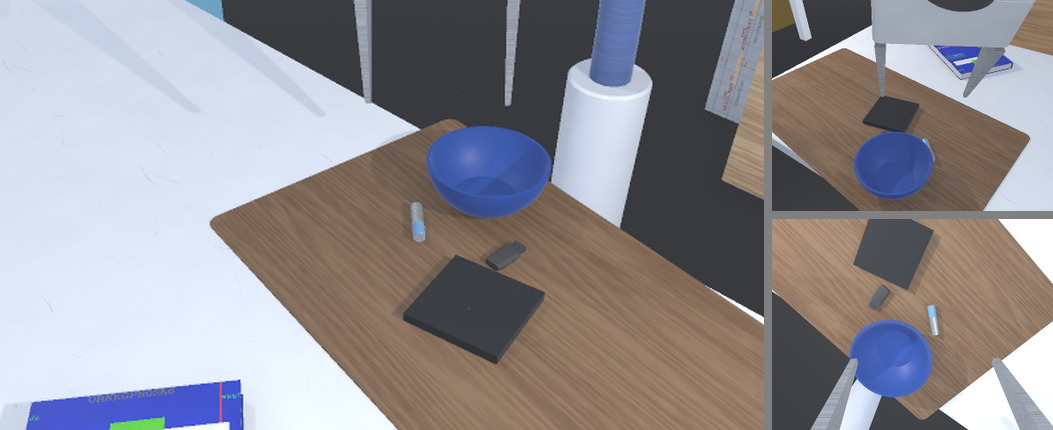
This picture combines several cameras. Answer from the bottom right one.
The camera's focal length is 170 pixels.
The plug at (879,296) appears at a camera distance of 9.6 in.
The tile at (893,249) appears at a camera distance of 8.9 in.
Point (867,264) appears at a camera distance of 9.2 in.
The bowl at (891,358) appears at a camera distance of 10.7 in.
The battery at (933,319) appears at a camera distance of 9.6 in.
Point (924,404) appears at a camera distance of 11.5 in.
